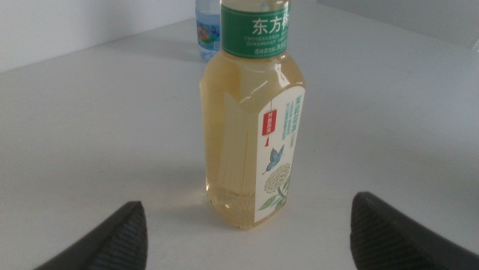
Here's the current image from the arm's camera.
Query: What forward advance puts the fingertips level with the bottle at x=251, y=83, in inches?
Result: around 3.8 in
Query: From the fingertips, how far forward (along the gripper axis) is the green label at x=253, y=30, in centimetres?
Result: around 9.3 cm
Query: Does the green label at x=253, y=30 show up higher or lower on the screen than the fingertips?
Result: higher
